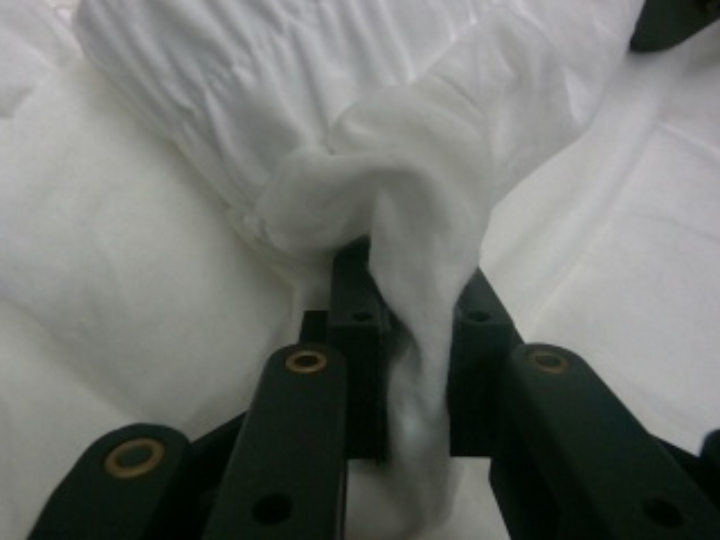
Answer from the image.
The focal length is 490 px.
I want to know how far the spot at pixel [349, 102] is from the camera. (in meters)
0.100 meters

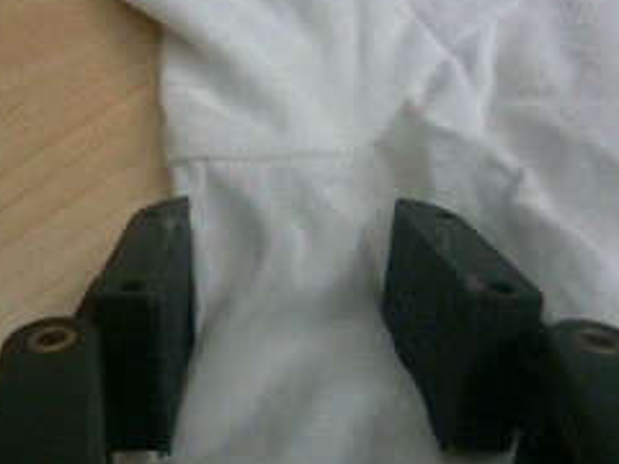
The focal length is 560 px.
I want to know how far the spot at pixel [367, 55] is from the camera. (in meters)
0.140 meters

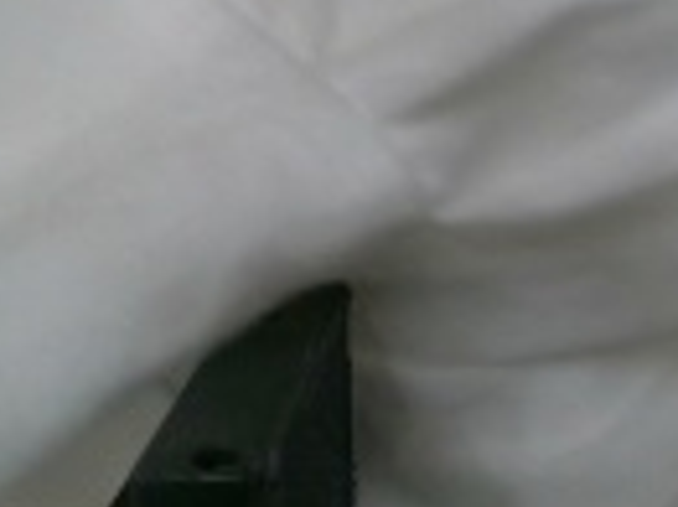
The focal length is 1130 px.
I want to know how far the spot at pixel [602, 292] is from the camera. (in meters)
0.124 meters

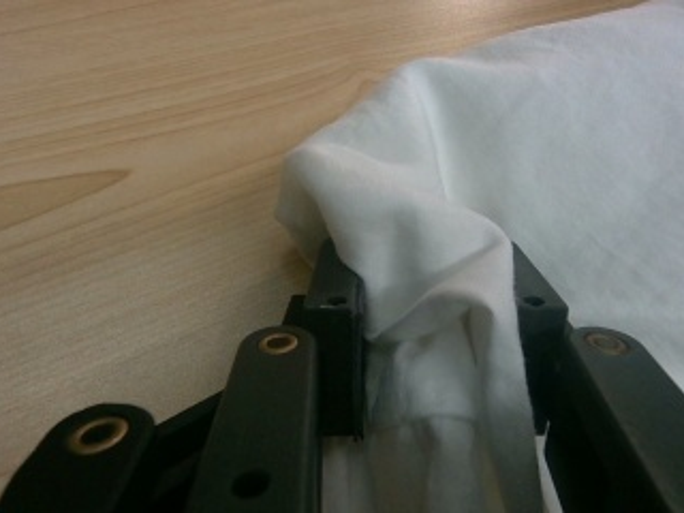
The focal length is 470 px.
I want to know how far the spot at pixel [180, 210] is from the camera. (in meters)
0.118 meters

